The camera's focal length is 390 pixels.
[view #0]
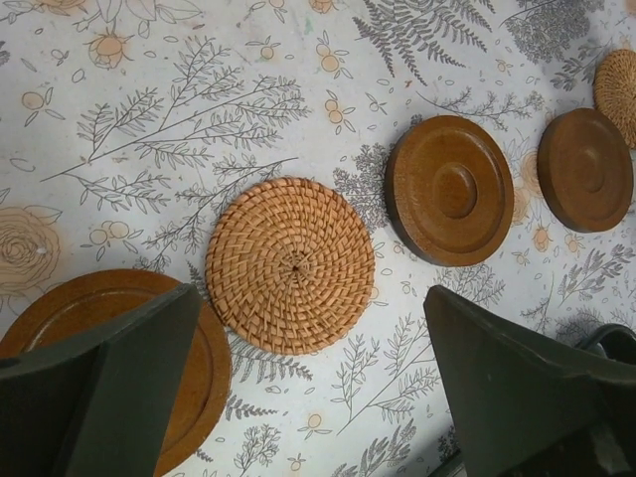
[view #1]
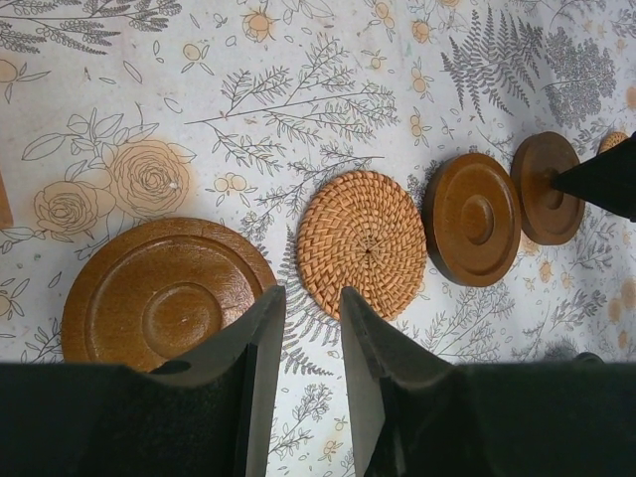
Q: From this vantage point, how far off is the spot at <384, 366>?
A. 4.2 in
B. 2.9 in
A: B. 2.9 in
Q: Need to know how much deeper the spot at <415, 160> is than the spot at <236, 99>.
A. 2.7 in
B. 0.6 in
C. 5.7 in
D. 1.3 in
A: A. 2.7 in
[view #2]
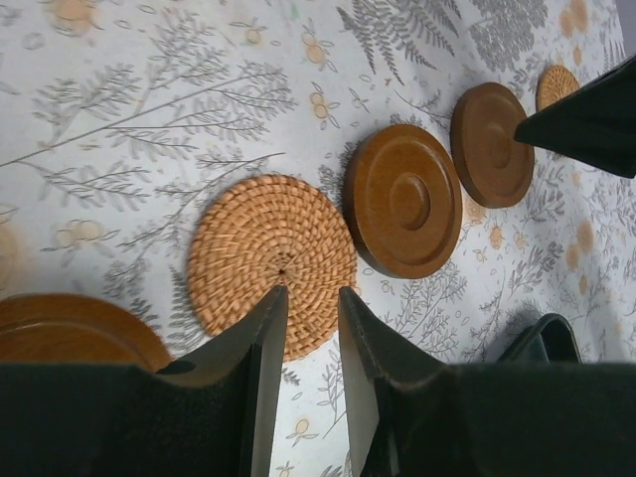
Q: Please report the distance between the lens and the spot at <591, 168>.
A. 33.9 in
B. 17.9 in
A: B. 17.9 in
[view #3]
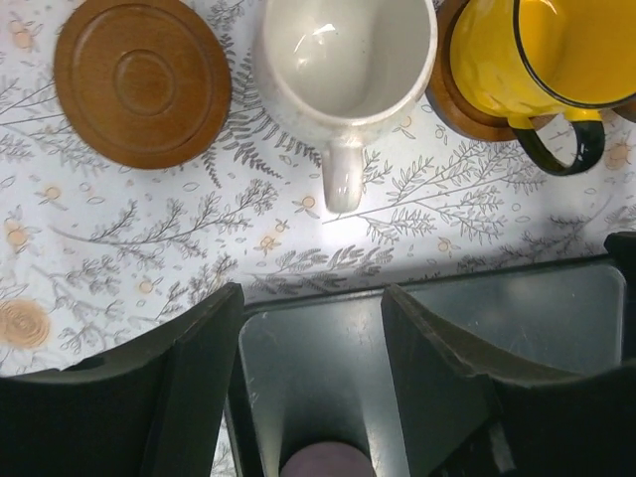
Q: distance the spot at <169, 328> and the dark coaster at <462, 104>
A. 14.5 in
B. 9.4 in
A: B. 9.4 in
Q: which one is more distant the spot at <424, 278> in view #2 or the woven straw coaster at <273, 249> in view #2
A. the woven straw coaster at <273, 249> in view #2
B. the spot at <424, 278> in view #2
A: B. the spot at <424, 278> in view #2
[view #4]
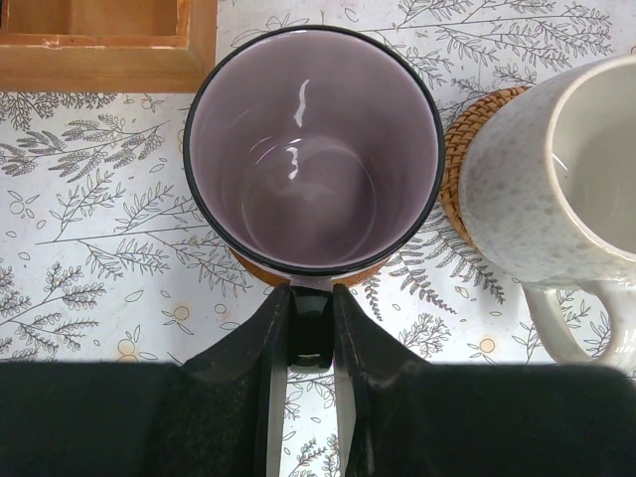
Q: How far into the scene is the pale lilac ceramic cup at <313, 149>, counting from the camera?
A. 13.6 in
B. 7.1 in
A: B. 7.1 in
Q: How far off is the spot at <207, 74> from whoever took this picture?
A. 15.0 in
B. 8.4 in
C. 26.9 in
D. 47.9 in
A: B. 8.4 in
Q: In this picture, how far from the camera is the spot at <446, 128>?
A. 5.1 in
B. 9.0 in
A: B. 9.0 in
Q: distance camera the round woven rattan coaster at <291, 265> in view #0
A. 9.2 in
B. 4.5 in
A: A. 9.2 in
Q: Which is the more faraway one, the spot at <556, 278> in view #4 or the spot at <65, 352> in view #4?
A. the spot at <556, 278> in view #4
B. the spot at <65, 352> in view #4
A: B. the spot at <65, 352> in view #4
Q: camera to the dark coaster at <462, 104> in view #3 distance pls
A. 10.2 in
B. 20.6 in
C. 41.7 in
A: A. 10.2 in
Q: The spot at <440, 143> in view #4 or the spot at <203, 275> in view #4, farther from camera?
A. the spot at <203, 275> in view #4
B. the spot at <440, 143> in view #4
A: A. the spot at <203, 275> in view #4
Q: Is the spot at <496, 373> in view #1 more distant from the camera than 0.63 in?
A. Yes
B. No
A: A. Yes
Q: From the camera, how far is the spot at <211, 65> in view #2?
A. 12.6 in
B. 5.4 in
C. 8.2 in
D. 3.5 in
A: C. 8.2 in
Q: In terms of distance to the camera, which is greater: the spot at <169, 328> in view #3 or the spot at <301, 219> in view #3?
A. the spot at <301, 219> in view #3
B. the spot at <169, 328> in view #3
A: A. the spot at <301, 219> in view #3
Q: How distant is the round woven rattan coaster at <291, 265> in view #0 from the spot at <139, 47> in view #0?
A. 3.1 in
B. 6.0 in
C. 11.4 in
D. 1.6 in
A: B. 6.0 in
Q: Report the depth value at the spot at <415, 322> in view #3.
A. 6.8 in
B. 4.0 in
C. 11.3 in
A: B. 4.0 in
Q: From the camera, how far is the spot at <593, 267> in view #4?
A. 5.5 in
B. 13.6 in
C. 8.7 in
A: A. 5.5 in
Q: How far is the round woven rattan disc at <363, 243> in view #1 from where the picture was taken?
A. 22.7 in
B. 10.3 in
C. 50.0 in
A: B. 10.3 in
